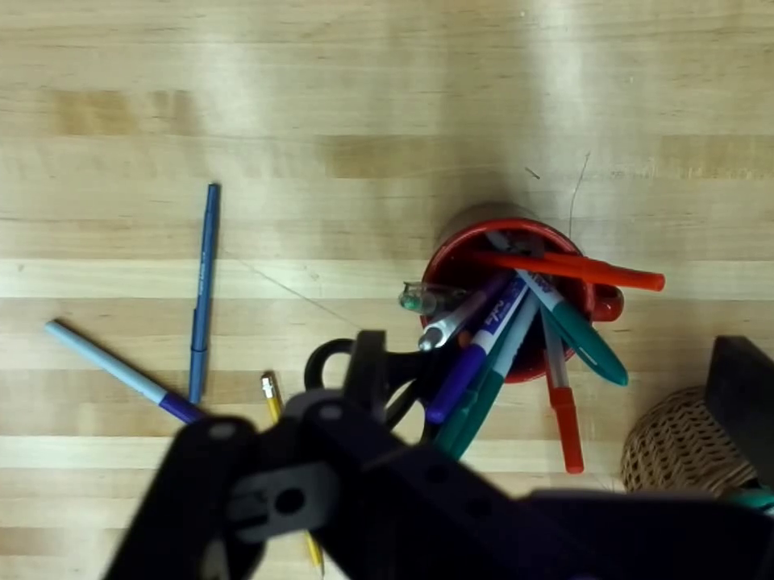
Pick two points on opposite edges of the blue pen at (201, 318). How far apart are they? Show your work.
True size ≈ 15.1 cm
Opposite edges: (195, 403), (212, 184)
Apparent size = sqrt((212 - 195)^2 + (403 - 184)^2) = 220 px
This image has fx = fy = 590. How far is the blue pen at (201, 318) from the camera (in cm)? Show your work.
Depth = focal length * true size / apparent size = 590 * 15.1 / 220 = 40.5 cm
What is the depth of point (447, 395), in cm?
26.3
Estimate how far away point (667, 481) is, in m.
0.34
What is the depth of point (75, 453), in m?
0.43
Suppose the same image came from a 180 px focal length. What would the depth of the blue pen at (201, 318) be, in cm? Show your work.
Depth = focal length * true size / apparent size = 180 * 15.1 / 220 = 12.4 cm
